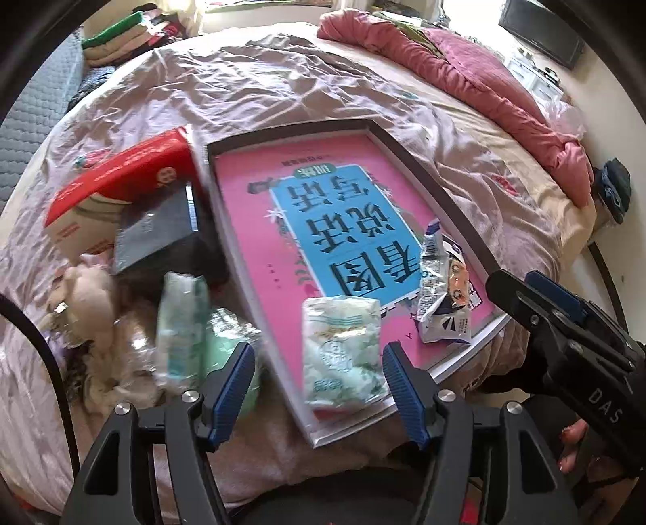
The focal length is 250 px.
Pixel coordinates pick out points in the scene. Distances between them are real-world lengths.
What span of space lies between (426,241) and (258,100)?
363mm

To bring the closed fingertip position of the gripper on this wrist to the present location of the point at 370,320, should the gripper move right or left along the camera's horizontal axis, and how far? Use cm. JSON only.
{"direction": "right", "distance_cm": 3.4}

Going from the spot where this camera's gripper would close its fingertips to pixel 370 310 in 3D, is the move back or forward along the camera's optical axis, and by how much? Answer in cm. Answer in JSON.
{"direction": "forward", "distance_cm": 3.8}

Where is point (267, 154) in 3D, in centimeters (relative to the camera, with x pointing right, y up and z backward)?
(-6.2, 15.2, -26.1)

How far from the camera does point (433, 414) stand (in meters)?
0.067

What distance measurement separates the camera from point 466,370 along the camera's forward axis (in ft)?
0.675

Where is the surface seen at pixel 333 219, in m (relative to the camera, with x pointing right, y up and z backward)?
(0.012, 0.061, -0.232)

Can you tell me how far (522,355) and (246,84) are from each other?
0.674 m

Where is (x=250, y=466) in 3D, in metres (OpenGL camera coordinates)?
(-0.051, -0.133, -0.137)

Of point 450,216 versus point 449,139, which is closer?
point 450,216

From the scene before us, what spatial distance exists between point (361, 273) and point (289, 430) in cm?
13.9

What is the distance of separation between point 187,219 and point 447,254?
0.693ft

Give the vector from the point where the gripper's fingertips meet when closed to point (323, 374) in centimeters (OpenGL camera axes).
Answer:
(0.2, -2.2, -1.5)

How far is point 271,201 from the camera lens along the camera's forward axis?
23.4cm

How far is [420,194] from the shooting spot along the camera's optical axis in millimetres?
267

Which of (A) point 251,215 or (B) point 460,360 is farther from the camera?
(A) point 251,215

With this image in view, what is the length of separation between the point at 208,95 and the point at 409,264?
1.579 ft

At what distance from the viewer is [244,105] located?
1.080 feet

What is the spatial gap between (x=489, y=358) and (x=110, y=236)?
41.2cm

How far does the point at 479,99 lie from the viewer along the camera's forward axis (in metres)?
0.467

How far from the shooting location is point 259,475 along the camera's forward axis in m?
0.136

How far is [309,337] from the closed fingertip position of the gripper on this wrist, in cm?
2.9

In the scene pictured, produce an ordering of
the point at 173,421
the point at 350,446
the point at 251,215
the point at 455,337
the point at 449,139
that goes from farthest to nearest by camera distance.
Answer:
the point at 449,139, the point at 251,215, the point at 455,337, the point at 350,446, the point at 173,421

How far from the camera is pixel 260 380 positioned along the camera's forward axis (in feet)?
0.482

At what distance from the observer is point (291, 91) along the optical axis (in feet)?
1.251

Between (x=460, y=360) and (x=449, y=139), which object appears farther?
(x=449, y=139)

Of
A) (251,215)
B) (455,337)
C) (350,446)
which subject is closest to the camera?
(350,446)
